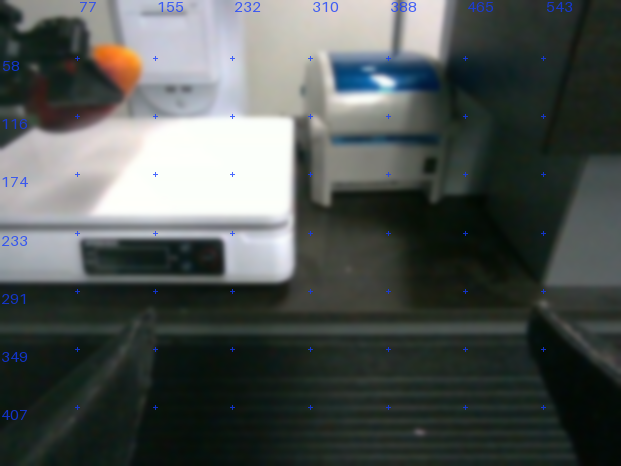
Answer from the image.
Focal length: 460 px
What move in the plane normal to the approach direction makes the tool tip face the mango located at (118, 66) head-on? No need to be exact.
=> Left by 14 cm and up by 0 cm
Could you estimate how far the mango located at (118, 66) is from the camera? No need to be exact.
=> 34 cm
